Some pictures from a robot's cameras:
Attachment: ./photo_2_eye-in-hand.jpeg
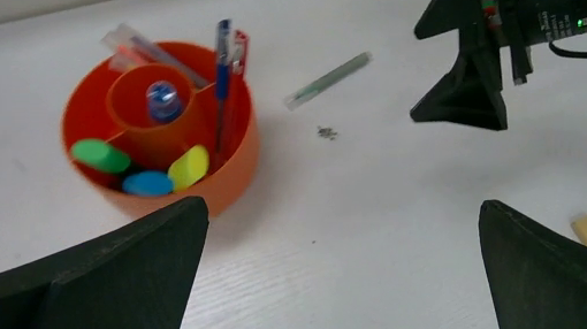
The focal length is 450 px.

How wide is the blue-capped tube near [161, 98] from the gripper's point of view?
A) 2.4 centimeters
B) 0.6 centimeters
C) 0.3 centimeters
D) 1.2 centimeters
A
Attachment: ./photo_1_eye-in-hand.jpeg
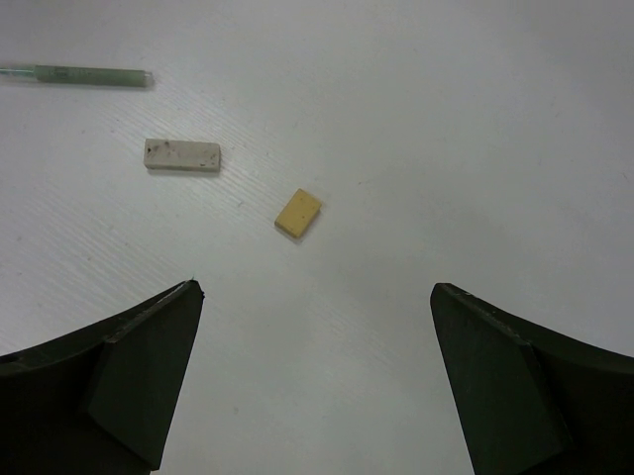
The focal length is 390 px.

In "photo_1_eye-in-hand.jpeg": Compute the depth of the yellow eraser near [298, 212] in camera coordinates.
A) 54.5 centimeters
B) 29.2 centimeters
B
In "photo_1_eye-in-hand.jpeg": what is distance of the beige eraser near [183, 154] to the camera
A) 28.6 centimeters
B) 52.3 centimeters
A
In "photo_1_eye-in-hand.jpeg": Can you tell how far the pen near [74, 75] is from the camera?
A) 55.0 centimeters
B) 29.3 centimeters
B
